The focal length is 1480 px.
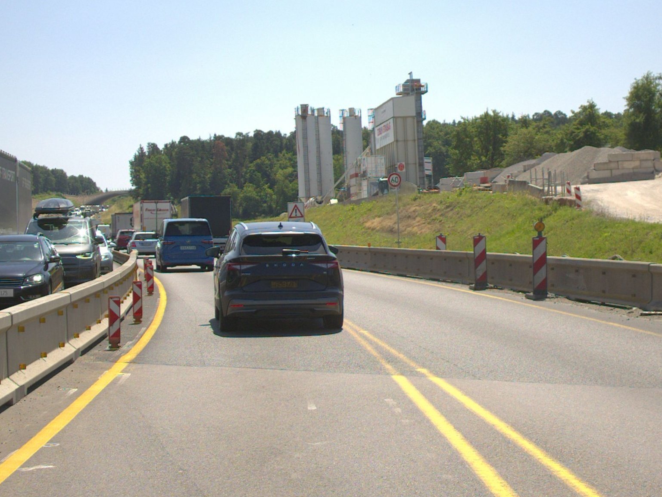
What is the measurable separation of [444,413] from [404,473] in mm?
3014

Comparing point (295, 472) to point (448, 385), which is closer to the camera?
point (295, 472)

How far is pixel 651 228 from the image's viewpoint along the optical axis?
192ft

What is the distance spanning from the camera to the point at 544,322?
2266cm

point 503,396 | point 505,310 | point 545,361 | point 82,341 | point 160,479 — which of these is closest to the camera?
point 160,479

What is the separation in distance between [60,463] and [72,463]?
7 cm

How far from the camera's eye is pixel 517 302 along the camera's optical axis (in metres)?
28.3

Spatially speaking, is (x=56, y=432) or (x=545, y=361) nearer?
(x=56, y=432)

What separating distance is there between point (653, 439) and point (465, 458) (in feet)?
5.45

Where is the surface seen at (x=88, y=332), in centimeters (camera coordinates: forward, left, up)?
(1796, 294, -101)

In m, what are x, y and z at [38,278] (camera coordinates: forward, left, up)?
(27.00, 5.34, -0.55)

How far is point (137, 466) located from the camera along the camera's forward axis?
967 centimetres

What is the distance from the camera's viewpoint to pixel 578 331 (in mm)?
20596

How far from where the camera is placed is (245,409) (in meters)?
12.7

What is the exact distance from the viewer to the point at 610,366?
1565 cm

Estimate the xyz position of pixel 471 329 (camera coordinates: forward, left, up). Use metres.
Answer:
(21.22, -2.02, -1.16)

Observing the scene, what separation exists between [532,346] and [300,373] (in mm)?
4029

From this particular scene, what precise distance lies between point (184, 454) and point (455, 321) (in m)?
13.3

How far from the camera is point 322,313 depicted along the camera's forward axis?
20.3 metres

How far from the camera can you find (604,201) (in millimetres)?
75134

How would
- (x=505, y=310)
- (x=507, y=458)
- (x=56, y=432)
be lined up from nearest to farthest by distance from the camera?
(x=507, y=458) → (x=56, y=432) → (x=505, y=310)

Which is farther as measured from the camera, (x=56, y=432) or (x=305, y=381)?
(x=305, y=381)

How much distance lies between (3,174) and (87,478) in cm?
3429
